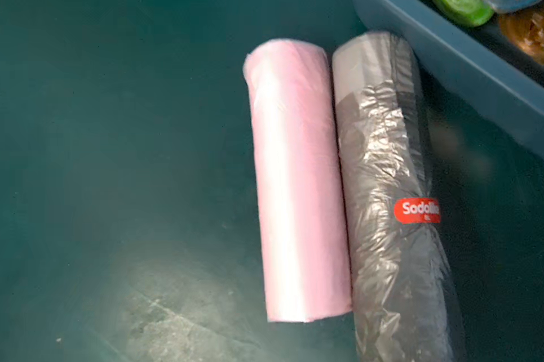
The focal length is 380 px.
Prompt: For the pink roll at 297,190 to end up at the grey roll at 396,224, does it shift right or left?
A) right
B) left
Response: A)

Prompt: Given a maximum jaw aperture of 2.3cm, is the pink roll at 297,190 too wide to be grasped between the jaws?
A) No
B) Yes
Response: B)

